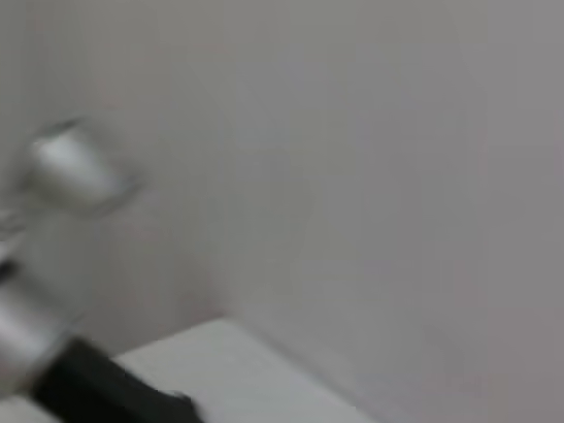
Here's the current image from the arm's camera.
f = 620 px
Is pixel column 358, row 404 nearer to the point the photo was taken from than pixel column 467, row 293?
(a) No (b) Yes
(a) No
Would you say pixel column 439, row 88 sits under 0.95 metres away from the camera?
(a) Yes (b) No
(a) Yes
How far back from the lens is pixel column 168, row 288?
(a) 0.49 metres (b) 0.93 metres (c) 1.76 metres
(b) 0.93 metres
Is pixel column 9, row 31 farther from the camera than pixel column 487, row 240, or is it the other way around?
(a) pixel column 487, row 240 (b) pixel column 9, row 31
(b) pixel column 9, row 31
